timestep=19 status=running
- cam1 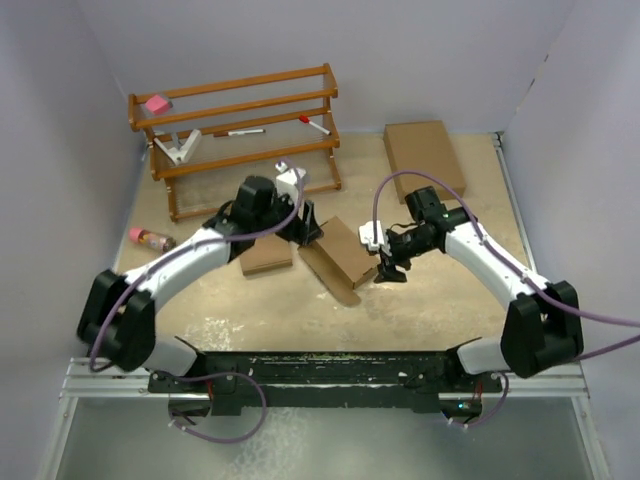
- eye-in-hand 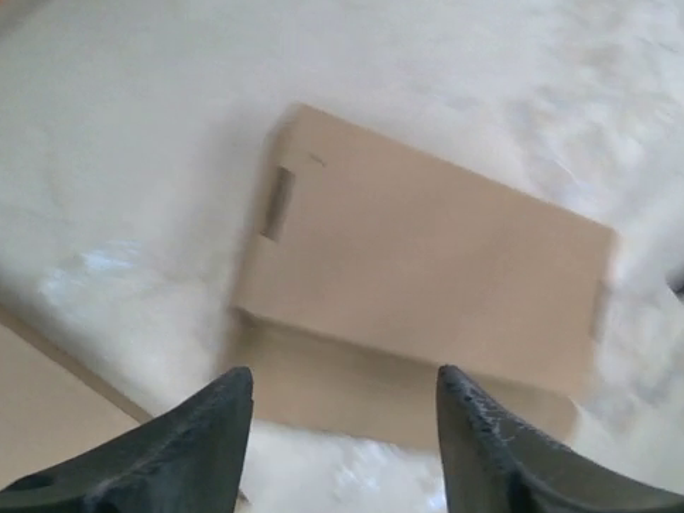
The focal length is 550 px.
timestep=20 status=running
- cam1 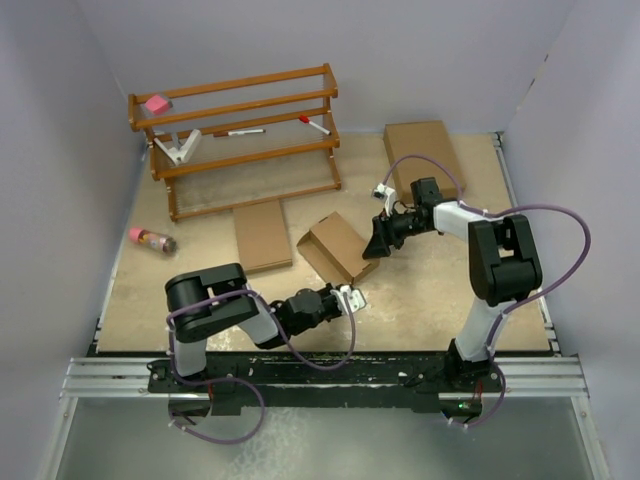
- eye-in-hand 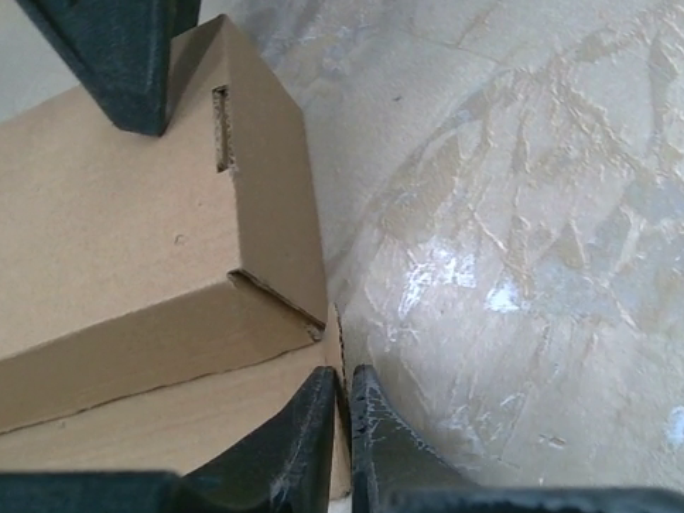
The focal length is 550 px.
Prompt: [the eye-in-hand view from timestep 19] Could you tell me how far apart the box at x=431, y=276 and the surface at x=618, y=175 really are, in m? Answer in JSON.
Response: {"answer_m": 0.193}

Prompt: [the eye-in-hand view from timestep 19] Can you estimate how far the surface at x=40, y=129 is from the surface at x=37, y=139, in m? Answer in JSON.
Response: {"answer_m": 0.005}

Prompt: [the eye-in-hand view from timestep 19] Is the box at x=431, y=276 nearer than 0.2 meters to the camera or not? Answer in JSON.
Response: {"answer": false}

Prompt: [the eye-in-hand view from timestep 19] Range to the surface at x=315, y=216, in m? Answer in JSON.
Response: {"answer_m": 0.234}

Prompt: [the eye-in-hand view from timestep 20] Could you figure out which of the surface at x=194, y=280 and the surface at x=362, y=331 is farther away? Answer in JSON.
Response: {"answer": "surface at x=362, y=331"}

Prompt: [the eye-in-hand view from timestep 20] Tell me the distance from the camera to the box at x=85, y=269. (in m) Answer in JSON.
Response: {"answer_m": 0.150}

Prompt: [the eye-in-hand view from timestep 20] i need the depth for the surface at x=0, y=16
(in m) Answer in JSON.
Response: {"answer_m": 0.359}

